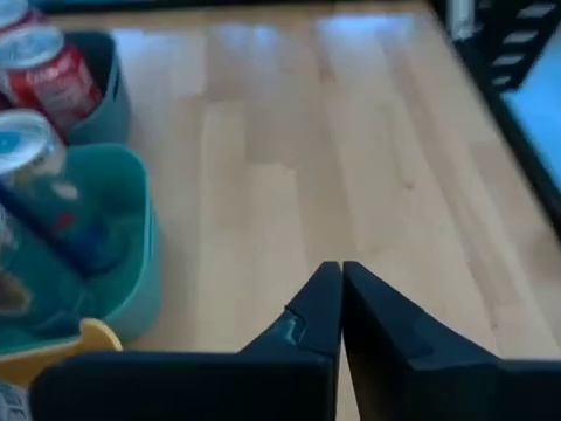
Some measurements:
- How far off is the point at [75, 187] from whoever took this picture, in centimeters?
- That's 25.5 cm.
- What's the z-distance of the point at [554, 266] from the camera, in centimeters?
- 32.4 cm from the camera.
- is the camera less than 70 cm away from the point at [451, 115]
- Yes
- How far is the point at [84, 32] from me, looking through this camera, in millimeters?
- Estimated at 384 mm.
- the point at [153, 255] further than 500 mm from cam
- No
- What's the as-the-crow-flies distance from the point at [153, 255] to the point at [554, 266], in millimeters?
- Straight line: 336 mm.
